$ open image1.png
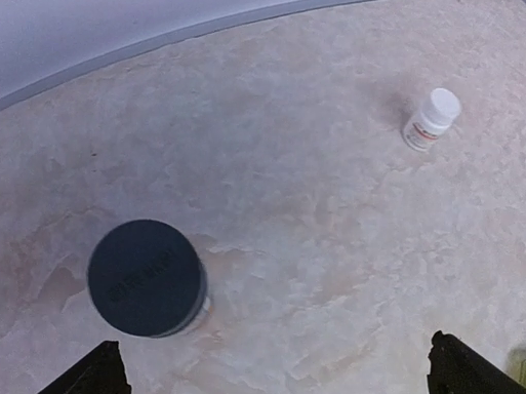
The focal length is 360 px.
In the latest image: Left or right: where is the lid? left
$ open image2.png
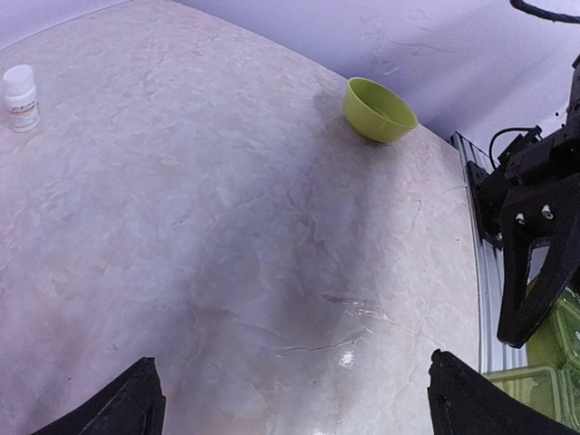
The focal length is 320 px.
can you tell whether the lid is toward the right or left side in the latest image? right
